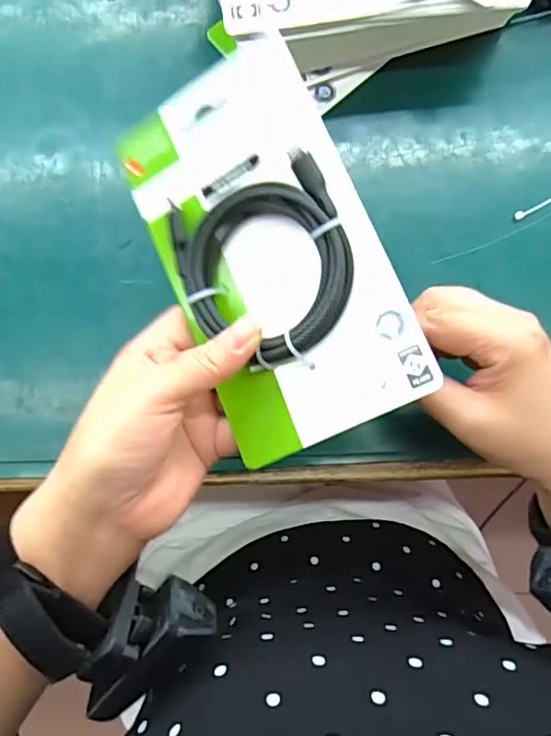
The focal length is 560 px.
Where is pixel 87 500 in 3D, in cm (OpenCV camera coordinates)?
(-7.7, 5.5, 22.9)

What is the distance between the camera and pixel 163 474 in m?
0.250

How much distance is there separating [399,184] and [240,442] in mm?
215

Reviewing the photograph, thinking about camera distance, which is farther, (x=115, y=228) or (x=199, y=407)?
(x=115, y=228)

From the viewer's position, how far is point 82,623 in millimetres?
242

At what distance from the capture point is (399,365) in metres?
0.234

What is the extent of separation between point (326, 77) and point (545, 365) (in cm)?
24.4

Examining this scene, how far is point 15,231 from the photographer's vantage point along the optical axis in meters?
0.371

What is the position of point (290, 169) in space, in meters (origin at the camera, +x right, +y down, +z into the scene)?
(0.007, -0.090, 0.252)

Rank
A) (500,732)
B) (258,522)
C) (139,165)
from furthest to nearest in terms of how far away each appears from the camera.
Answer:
1. (258,522)
2. (139,165)
3. (500,732)

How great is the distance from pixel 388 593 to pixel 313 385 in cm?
18.1

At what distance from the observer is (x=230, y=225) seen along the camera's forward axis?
262 millimetres

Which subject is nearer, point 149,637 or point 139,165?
point 149,637

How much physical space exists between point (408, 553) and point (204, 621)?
0.698 feet

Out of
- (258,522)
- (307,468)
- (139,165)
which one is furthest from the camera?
(258,522)

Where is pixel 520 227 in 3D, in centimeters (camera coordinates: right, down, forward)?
(16.1, -9.2, 36.5)

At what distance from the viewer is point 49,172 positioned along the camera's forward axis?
1.231 feet

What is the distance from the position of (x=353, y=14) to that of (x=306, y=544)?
13.98 inches

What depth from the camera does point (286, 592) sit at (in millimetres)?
361

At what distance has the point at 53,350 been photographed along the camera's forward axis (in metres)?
0.363

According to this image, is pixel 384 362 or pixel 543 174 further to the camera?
pixel 543 174

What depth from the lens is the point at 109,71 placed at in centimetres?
37.9

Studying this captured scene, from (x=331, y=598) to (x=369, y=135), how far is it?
303 millimetres
